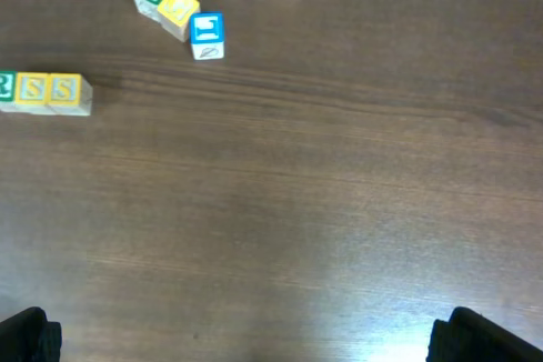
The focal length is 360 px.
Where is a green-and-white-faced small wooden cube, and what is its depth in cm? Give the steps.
Position in the image: (0, 79)
Endpoints: (1, 71), (1, 109)
Size in the image = 109 - 71 = 38 px
Physical size: about 3.5 cm
Depth = focal length * physical size / size in the image = 360 * 3.5 / 38 = 33.2 cm
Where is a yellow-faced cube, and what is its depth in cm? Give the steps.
Position in the image: (69, 88)
Endpoints: (49, 94), (91, 94)
Size in the image = 91 - 49 = 42 px
Physical size: about 3.8 cm
Depth = focal length * physical size / size in the image = 360 * 3.8 / 42 = 32.6 cm
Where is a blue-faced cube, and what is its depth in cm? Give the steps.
Position in the image: (204, 22)
Endpoints: (190, 36), (223, 36)
Size in the image = 223 - 190 = 33 px
Physical size: about 3.2 cm
Depth = focal length * physical size / size in the image = 360 * 3.2 / 33 = 34.9 cm
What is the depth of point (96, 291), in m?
0.351
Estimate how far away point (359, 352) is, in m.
0.344
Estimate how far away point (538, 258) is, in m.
0.351
